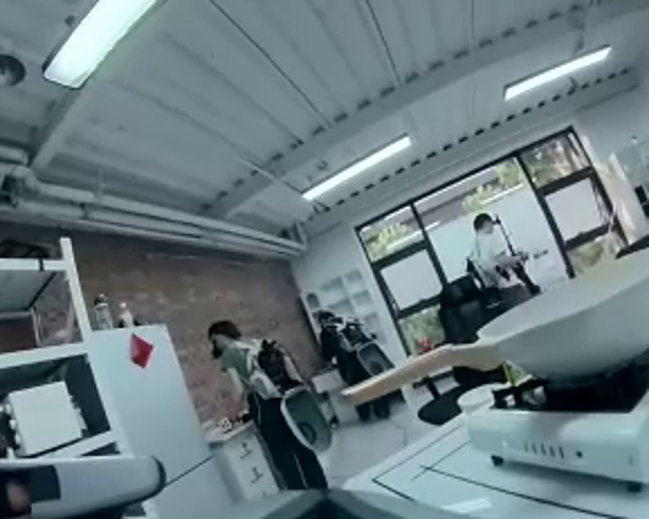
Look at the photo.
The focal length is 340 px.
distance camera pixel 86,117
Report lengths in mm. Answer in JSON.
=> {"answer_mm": 1890}
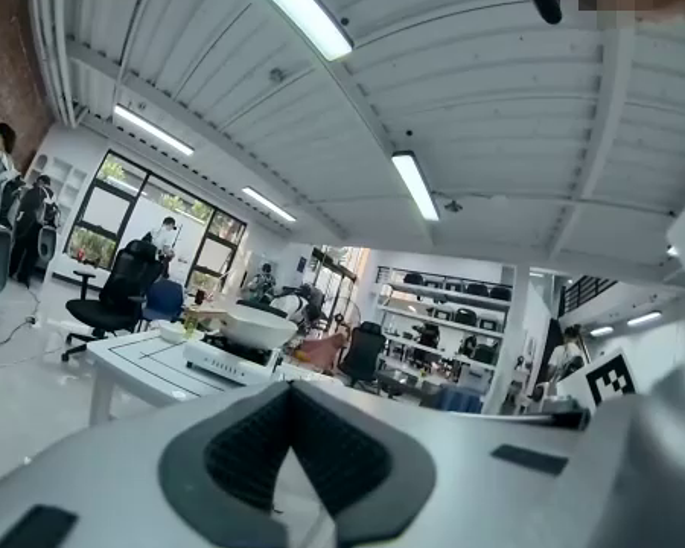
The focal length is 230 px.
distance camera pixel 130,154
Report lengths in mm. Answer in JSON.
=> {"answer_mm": 2657}
